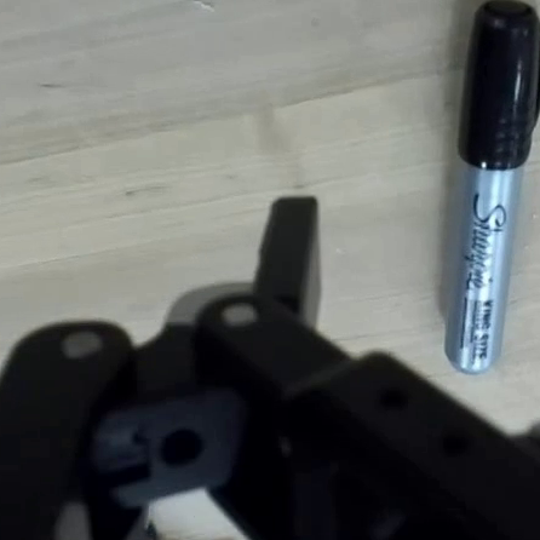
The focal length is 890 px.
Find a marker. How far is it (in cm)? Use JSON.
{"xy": [492, 197], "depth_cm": 28.6}
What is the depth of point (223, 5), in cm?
27.7
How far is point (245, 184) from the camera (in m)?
0.309
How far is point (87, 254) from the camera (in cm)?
32.7
